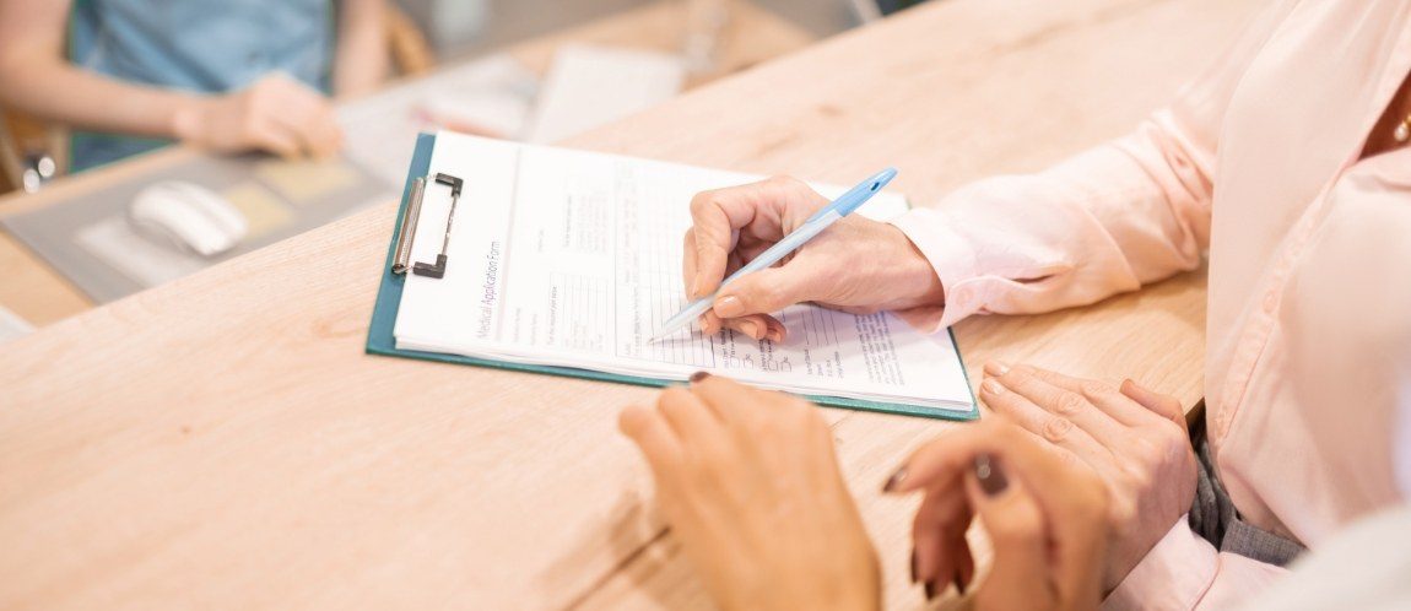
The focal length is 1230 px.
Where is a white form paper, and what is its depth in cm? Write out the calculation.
Pixel: (627, 281)
Opposite edges: (420, 226), (966, 383)
Span in pixels = sqrt((966 - 420)^2 + (383 - 226)^2) = 568 px
Actual span ≈ 28.5 cm
Distance from the camera = focal length * actual span / span in pixels = 1230 * 28.5 / 568 = 61.7 cm
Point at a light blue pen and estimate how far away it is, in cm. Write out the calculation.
Pixel: (787, 244)
Opposite edges: (648, 340), (893, 168)
Span in pixels = sqrt((893 - 648)^2 + (340 - 168)^2) = 299 px
Actual span ≈ 14.6 cm
Distance from the camera = focal length * actual span / span in pixels = 1230 * 14.6 / 299 = 60.1 cm
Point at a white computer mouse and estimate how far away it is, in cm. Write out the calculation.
Pixel: (188, 217)
Opposite edges: (133, 203), (244, 233)
Span in pixels = sqrt((244 - 133)^2 + (233 - 203)^2) = 115 px
Actual span ≈ 7.8 cm
Distance from the camera = focal length * actual span / span in pixels = 1230 * 7.8 / 115 = 83.4 cm
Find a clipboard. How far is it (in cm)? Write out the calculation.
Pixel: (404, 265)
Opposite edges: (387, 257), (976, 418)
Span in pixels = sqrt((976 - 387)^2 + (418 - 257)^2) = 611 px
Actual span ≈ 29.3 cm
Distance from the camera = focal length * actual span / span in pixels = 1230 * 29.3 / 611 = 59.0 cm
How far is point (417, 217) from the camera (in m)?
0.611
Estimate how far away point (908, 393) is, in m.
0.602
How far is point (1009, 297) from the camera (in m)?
0.669
